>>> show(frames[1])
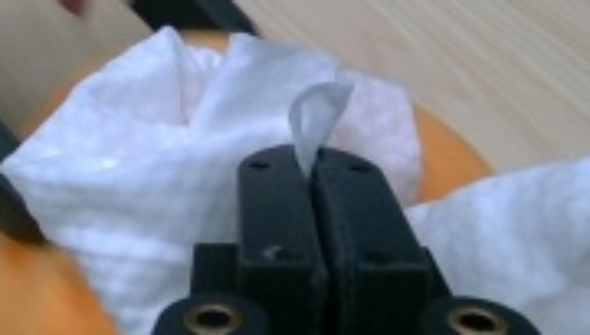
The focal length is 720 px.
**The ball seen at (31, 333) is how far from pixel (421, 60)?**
Looks like 22.6 centimeters.

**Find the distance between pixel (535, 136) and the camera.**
Depth: 27.8 centimeters.

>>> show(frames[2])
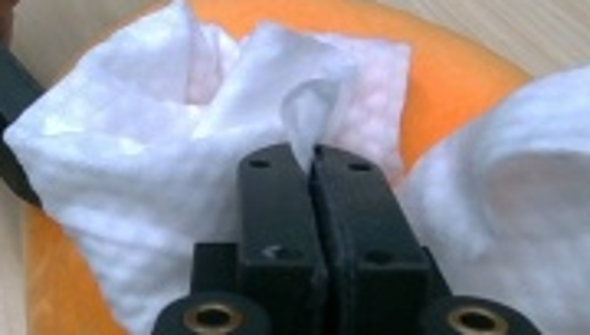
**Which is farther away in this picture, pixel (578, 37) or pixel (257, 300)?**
Pixel (578, 37) is more distant.

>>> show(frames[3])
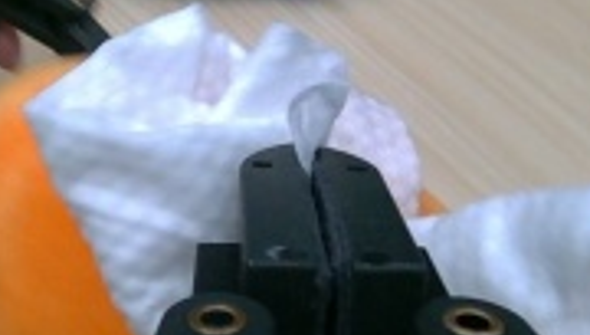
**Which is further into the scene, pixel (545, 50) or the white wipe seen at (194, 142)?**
Pixel (545, 50), by depth.

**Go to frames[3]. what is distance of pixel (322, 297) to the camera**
That's 7.6 centimeters.

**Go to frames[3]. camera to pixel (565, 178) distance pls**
Roughly 31.5 centimeters from the viewpoint.

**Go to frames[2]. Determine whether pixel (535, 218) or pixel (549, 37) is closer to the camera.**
It looks like pixel (535, 218) is nearer.

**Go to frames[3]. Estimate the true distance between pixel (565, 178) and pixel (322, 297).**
Estimated: 26.4 centimeters.

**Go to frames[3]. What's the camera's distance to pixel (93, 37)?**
Pixel (93, 37) sits about 18.1 centimeters away.

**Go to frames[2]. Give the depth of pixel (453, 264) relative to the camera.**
It's 9.4 centimeters away.

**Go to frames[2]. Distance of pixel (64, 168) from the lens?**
Around 9.0 centimeters.

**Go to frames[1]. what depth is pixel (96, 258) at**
9.7 centimeters, roughly.

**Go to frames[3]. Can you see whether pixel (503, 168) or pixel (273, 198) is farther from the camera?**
Pixel (503, 168), by depth.

